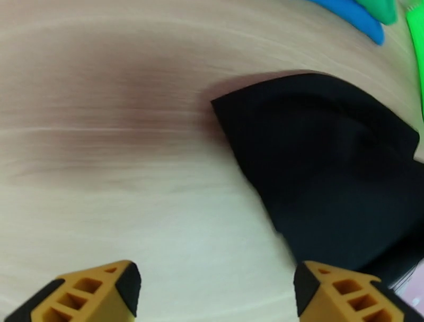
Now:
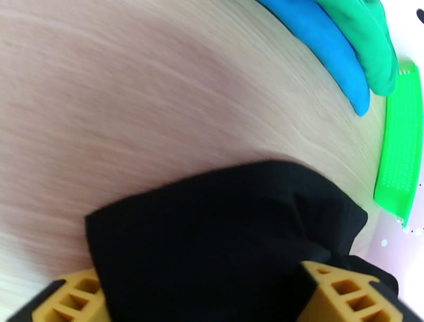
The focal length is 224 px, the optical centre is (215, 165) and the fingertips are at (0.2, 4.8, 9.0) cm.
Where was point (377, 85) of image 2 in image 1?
[381, 17]
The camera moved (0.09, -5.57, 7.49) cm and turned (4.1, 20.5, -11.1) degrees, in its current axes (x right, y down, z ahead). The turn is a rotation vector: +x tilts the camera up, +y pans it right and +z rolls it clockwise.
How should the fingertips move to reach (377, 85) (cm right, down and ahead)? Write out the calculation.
Match in image 1: (381, 17)
Lens distortion: too large to triangulate
Estimated depth ≈ 17.6 cm
Right of the camera ≈ 17.5 cm
Down from the camera ≈ -8.6 cm
From the fingertips = (right, down, depth) - fingertips = (17.5, -8.6, 17.6) - (0.2, 4.8, 9.0) = (17.3, -13.4, 8.6) cm
Between the fingers? no
